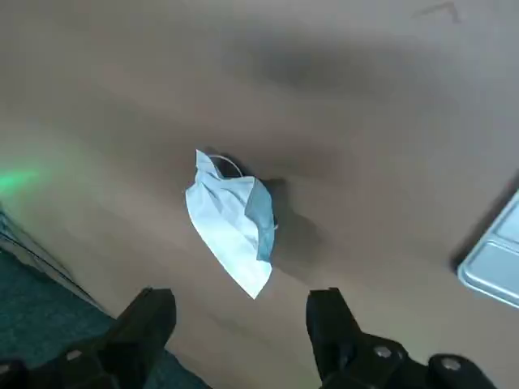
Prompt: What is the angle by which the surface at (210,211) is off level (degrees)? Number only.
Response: 25

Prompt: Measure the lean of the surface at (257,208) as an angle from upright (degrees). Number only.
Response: 4

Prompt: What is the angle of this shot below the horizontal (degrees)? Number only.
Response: 52

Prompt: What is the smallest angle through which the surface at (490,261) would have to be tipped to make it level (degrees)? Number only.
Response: 1

